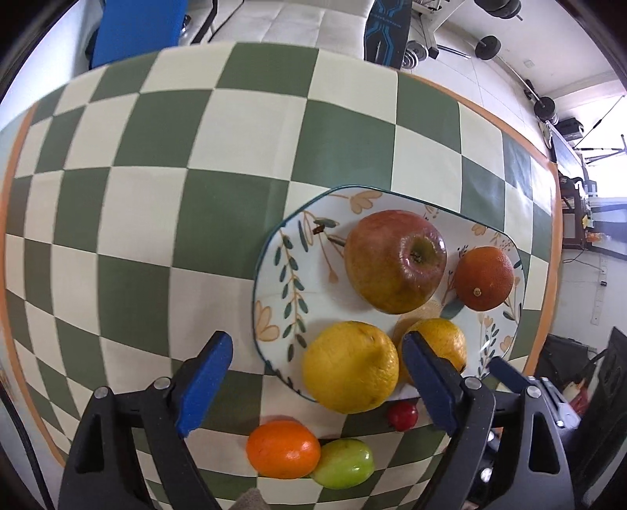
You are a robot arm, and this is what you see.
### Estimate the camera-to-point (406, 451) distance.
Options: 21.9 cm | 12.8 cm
21.9 cm

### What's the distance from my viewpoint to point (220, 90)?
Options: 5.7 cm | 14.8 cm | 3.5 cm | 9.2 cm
14.8 cm

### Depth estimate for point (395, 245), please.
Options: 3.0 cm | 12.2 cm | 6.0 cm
12.2 cm

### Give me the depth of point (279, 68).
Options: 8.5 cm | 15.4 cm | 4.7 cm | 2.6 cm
15.4 cm

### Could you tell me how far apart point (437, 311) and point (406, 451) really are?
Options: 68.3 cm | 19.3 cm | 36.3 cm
19.3 cm

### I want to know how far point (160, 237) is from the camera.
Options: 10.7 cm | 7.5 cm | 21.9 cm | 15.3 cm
15.3 cm

